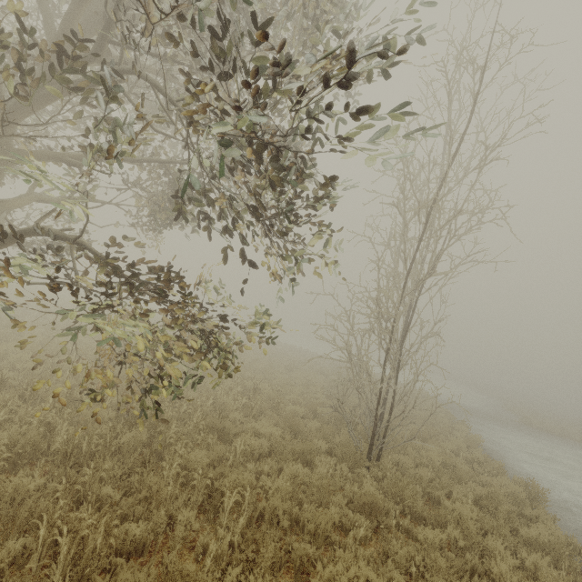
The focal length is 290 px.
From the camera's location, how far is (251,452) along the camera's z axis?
7.12 m

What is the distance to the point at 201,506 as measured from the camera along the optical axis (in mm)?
5219

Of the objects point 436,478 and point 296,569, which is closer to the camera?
point 296,569

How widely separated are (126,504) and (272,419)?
212 inches

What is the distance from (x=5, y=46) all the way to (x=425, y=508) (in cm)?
1050

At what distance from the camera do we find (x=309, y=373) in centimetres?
1933

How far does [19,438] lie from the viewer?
4.97 metres

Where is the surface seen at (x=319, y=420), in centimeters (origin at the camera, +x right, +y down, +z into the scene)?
(106, 480, 1079)

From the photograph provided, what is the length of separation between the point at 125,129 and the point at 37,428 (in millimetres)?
5453

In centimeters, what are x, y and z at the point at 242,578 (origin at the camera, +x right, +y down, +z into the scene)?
(-61, 362, 366)

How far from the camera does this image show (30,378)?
770cm

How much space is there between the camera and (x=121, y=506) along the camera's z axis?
14.6 feet

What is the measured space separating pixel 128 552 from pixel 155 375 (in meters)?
2.24

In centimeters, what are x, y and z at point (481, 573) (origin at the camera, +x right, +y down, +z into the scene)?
(326, 484, 498)

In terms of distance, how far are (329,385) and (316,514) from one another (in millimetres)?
13012

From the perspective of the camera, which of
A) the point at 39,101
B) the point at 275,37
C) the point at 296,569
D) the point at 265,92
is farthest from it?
the point at 275,37

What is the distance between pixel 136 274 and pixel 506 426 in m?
27.3

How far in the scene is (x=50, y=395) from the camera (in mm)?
6797

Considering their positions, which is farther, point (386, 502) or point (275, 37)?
point (275, 37)

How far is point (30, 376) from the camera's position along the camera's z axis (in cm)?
778

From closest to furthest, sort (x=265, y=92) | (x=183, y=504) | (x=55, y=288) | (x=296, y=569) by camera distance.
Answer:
(x=265, y=92) → (x=55, y=288) → (x=296, y=569) → (x=183, y=504)

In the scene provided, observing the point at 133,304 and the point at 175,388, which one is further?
the point at 175,388

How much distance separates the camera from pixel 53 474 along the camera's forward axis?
15.5 ft
